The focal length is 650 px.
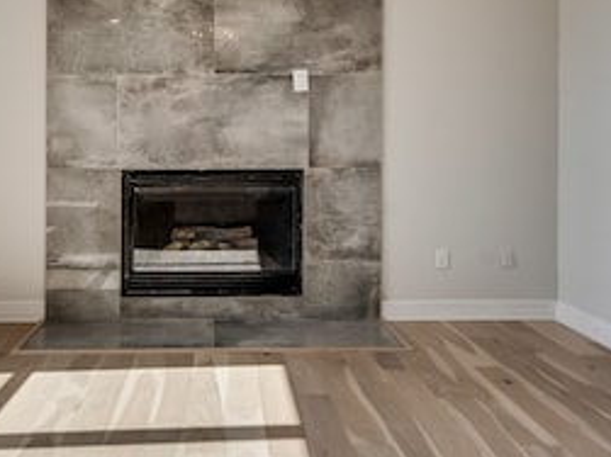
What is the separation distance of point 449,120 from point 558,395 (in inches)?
64.6

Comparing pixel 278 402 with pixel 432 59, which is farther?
pixel 432 59

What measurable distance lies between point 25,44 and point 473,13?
104 inches

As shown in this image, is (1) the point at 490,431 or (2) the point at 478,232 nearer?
(1) the point at 490,431

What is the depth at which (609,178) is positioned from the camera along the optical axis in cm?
362

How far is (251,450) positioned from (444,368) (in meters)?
1.24

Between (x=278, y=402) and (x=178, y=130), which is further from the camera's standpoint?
(x=178, y=130)

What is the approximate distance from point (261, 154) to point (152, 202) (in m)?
0.72

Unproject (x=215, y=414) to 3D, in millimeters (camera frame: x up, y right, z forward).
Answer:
(-707, -371, 2603)

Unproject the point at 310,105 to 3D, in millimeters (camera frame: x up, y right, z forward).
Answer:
(738, 9, 3793)

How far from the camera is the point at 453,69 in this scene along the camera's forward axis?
3916 millimetres

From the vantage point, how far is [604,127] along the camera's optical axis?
363 centimetres

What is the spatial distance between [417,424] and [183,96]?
212 cm

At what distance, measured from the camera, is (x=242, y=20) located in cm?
364

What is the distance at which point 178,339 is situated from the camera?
11.5ft

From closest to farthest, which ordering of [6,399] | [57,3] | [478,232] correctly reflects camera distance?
[6,399] → [57,3] → [478,232]

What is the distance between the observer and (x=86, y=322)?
3.70 m

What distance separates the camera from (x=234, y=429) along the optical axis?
249 centimetres

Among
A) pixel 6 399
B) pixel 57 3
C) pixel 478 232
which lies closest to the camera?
pixel 6 399

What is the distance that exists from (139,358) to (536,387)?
5.84 feet

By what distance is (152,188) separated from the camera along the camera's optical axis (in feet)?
12.2

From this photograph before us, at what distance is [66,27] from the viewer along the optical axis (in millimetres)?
3474

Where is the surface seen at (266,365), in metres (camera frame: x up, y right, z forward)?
(-0.63, -0.21, 3.18)
